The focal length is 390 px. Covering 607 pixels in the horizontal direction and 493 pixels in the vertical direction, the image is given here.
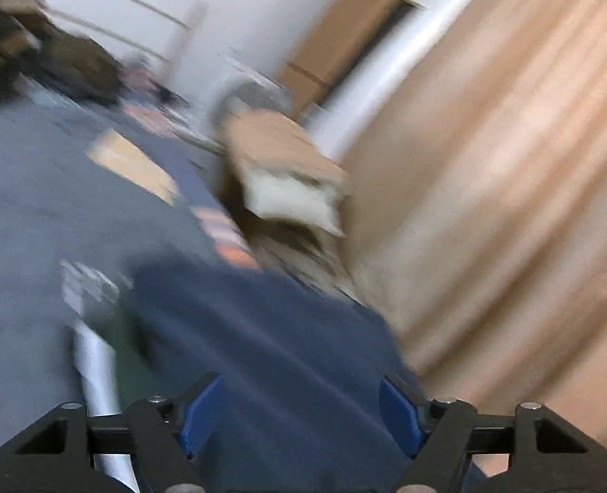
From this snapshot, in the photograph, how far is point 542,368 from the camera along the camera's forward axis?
0.906 m

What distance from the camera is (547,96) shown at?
3.289 feet

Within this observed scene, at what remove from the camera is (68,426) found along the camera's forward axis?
0.242 ft

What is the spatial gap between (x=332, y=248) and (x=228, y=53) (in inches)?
41.91

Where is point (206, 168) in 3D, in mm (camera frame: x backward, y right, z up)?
(-1634, -411, 340)

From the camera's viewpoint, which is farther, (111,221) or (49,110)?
(49,110)

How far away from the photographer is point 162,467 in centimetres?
6.1

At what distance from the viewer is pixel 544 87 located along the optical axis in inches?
39.75

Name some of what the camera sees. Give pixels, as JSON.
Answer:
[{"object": "navy blue garment", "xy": [270, 360]}]

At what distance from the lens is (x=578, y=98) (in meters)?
0.931

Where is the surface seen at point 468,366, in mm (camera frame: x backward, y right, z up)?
(-977, 456, -321)

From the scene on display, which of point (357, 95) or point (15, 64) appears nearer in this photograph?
point (15, 64)

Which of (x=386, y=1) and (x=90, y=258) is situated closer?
(x=90, y=258)

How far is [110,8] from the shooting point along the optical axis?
119.2 cm

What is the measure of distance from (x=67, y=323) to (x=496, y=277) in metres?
1.029

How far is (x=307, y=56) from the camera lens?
1.684 metres

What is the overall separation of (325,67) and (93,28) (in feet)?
3.279

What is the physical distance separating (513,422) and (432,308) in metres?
1.139
